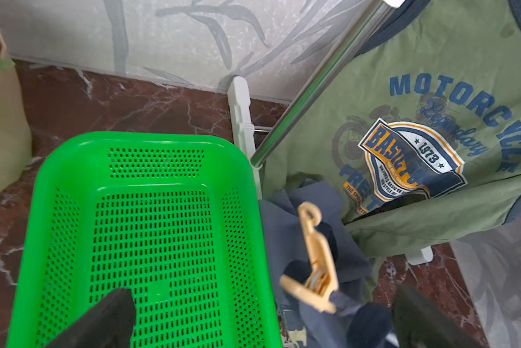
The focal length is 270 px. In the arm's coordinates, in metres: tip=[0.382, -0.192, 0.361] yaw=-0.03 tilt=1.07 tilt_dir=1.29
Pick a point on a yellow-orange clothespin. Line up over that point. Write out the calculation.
Yellow-orange clothespin: at (316, 269)
Going straight down, the gripper lands at: (160, 320)
Offset right in the image ≈ 0.057 m
Offset up in the image ≈ 0.020 m
Image right, in the arm's axes = (cos(yaw), sin(yaw)) = (cos(-0.03), sin(-0.03)) = (1.000, -0.030)
Image up, in the arm's axes = (-sin(yaw), cos(yaw)) = (0.030, 1.000)
Move = offset right × image right + offset up × image up = 0.057 × (1.000, -0.030) + 0.020 × (0.030, 1.000) = (0.058, 0.018) m
Target = tip + move = (0.382, -0.192) + (0.058, 0.018) = (0.440, -0.174) m
Length of the move = √(0.058² + 0.018²) = 0.061 m
Lined up already (within 0.02 m)? 0.061 ≥ 0.02, so no
